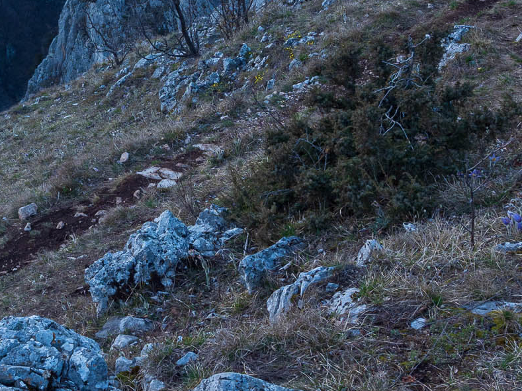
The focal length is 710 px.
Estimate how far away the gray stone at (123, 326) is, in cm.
480.9
